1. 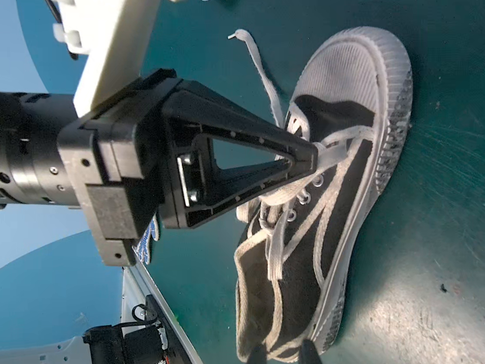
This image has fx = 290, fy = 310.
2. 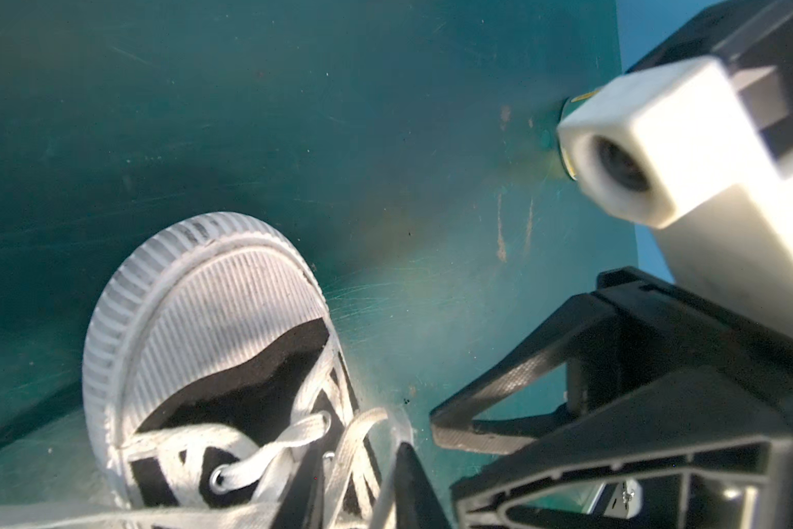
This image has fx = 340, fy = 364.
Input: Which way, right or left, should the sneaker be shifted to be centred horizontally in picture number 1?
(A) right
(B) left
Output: B
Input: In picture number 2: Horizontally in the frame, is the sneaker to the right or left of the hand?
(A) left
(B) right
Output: A
